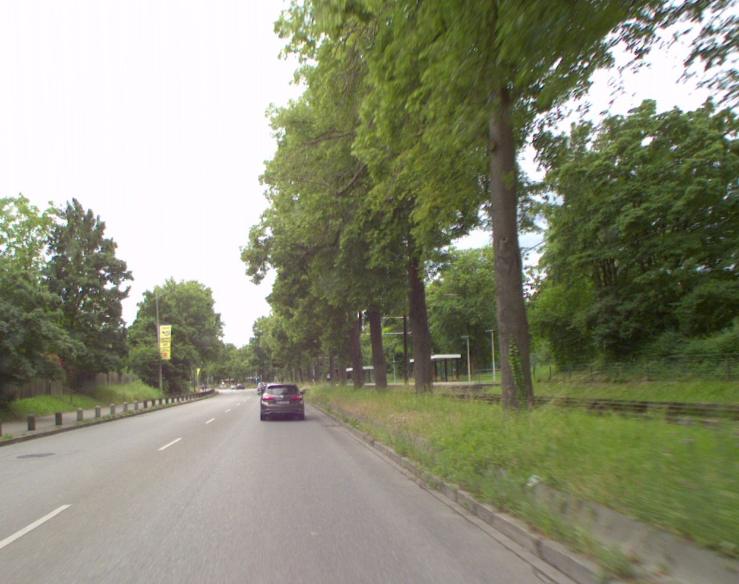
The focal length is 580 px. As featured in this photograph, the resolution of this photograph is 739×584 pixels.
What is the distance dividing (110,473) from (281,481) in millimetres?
3043

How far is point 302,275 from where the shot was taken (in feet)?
63.3

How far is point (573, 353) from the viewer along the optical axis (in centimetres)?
4032

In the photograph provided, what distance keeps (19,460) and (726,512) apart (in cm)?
1202

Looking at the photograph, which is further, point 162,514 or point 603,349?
point 603,349

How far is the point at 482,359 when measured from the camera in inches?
2657

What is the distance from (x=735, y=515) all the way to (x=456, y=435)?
6.32m

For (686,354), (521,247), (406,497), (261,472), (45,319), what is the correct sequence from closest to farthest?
(406,497), (261,472), (521,247), (45,319), (686,354)

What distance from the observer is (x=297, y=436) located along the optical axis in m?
15.6

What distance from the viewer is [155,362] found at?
56.3 metres

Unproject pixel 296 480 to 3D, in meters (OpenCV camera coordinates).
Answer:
(-1.16, 2.87, 8.58)

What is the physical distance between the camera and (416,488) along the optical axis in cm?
801

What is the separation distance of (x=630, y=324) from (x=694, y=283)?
10.3 ft

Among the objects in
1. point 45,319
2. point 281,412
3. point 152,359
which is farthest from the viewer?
point 152,359

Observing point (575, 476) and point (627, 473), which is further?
point (575, 476)

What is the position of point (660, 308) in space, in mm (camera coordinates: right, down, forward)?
(14138, 1079, 32180)

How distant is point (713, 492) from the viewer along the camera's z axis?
4124 mm

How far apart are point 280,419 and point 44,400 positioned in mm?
15340

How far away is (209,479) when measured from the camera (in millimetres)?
8517

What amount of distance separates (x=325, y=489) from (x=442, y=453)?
2.15 m

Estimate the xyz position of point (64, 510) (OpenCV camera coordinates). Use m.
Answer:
(-3.64, 2.54, 6.09)

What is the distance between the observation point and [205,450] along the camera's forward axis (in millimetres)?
12115

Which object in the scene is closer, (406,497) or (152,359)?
(406,497)
